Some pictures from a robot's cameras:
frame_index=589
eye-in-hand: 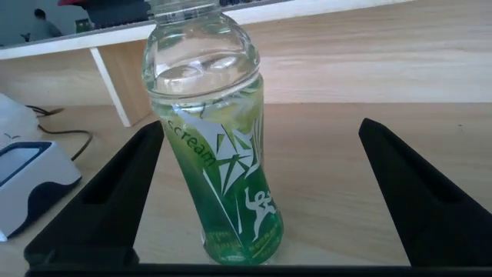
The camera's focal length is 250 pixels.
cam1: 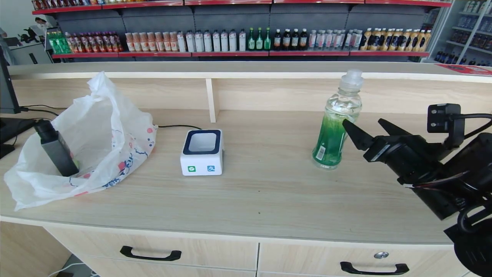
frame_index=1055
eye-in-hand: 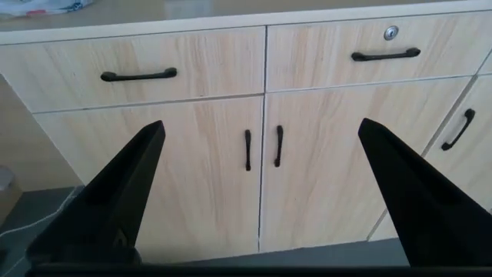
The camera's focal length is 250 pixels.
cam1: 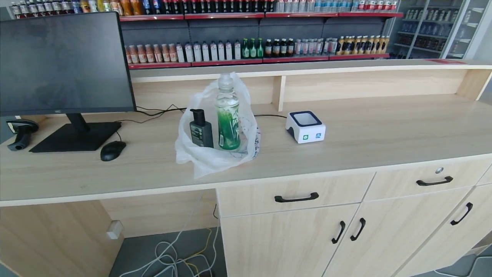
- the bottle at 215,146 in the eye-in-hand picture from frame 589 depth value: 137 mm
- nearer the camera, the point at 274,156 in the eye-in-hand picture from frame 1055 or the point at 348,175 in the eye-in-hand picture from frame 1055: The point at 274,156 in the eye-in-hand picture from frame 1055
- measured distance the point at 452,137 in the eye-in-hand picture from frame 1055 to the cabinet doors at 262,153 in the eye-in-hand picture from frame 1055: 546 mm
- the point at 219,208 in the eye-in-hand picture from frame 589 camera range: 162 mm
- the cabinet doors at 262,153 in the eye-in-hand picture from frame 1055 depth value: 624 mm
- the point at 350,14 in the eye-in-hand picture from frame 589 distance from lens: 343 mm
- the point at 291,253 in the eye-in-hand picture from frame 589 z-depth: 216 mm
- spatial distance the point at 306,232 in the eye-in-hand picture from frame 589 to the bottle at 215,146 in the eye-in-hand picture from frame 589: 146 mm
